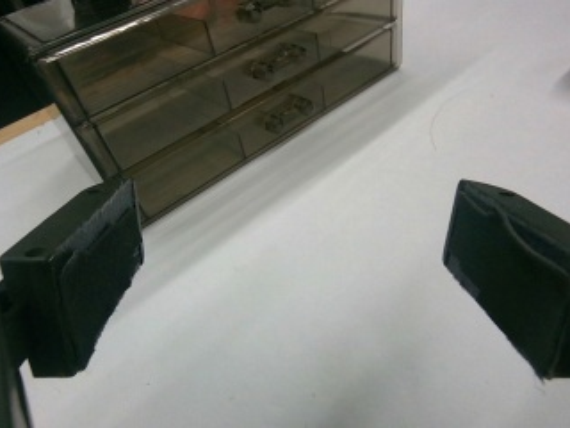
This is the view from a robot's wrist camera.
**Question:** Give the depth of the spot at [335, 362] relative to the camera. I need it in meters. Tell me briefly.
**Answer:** The spot at [335, 362] sits 0.142 meters from the camera.

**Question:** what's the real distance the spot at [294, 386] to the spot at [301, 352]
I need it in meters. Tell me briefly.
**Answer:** distance from the spot at [294, 386] to the spot at [301, 352] is roughly 0.013 meters

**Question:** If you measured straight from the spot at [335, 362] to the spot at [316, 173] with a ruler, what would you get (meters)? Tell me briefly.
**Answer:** The estimated distance from the spot at [316, 173] to the spot at [335, 362] is 0.113 meters.

